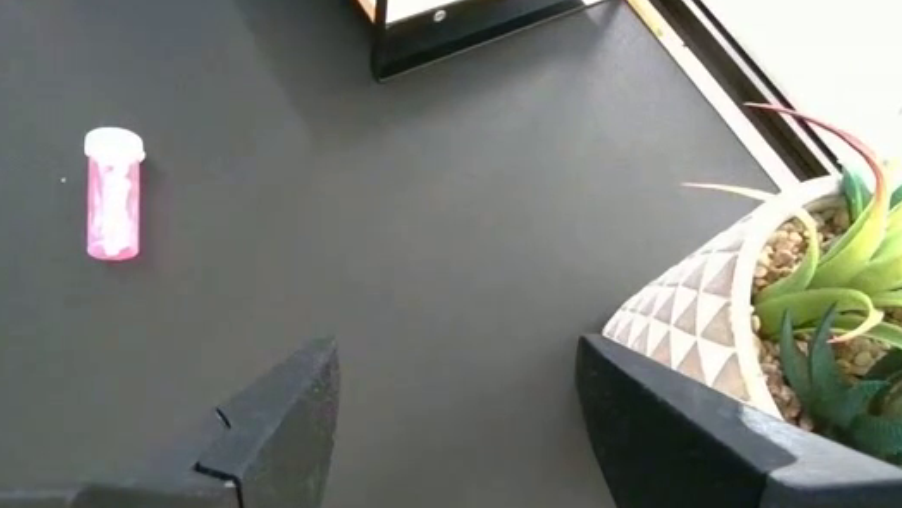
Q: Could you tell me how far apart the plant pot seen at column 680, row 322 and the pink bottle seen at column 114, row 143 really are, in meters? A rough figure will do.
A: 0.27
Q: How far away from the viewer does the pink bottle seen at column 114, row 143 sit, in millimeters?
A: 280
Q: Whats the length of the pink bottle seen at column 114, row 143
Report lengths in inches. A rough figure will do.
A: 3
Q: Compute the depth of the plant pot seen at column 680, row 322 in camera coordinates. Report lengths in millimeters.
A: 203
